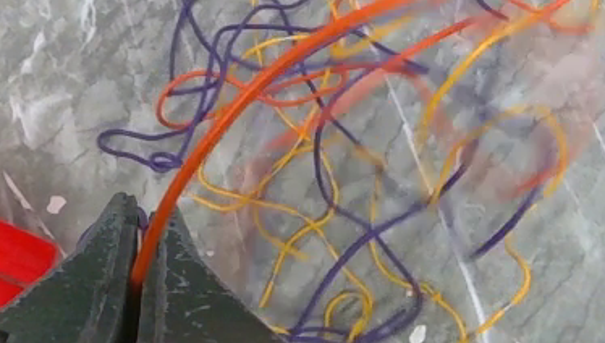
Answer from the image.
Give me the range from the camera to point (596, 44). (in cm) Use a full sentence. The distance from the camera to point (596, 44) is 31.4 cm.
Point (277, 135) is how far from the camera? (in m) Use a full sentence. The z-distance from the camera to point (277, 135) is 0.276 m.
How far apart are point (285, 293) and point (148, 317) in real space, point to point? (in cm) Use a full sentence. The distance from point (285, 293) to point (148, 317) is 18.2 cm.
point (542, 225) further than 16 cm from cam yes
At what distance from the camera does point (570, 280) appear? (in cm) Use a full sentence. The estimated depth of point (570, 280) from the camera is 29.0 cm.
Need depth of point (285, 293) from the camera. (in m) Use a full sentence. Along the camera's viewing axis, point (285, 293) is 0.264 m out.
